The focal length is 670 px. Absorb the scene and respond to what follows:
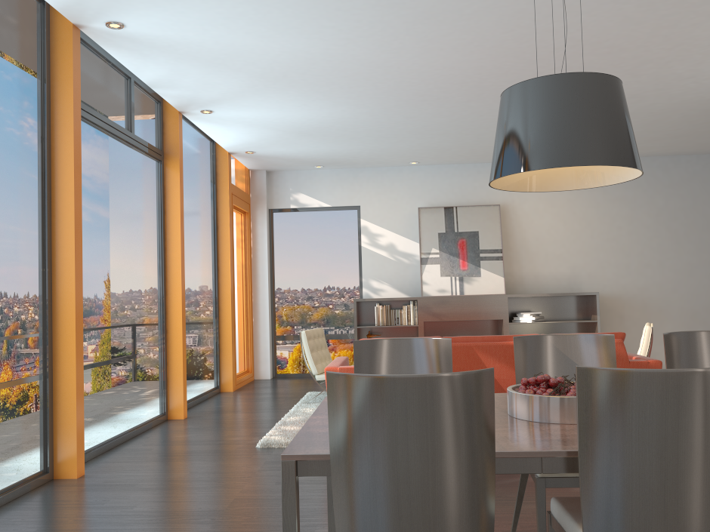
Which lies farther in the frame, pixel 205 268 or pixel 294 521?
pixel 205 268

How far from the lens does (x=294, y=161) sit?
31.5 feet

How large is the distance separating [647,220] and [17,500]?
8.84m

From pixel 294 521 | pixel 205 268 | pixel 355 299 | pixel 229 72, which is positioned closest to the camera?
pixel 294 521

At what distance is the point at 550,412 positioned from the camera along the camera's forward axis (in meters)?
2.35

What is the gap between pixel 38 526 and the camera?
11.8ft

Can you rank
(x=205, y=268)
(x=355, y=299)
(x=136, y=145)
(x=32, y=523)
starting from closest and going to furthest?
(x=32, y=523)
(x=136, y=145)
(x=205, y=268)
(x=355, y=299)

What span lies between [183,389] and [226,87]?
3010 millimetres

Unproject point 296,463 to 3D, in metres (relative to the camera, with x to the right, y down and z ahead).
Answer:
(-0.18, 0.59, 2.01)

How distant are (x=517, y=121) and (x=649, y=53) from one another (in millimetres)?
3860

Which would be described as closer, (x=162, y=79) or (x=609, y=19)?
(x=609, y=19)

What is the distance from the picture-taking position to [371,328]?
9.91 m

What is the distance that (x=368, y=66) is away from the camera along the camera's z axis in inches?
225

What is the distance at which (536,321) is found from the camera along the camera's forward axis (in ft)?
30.4

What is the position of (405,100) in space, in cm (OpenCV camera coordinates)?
(51, -167, 675)

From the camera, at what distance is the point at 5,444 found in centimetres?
409

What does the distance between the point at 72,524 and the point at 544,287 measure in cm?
772

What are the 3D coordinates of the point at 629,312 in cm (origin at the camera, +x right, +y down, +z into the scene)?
(403, 68, 980)

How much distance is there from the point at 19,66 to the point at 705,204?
9.11 m

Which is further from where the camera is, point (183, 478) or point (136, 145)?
point (136, 145)

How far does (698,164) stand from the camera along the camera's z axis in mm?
9823

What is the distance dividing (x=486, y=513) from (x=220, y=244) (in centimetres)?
734

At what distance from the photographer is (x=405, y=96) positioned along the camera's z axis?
6.63 metres
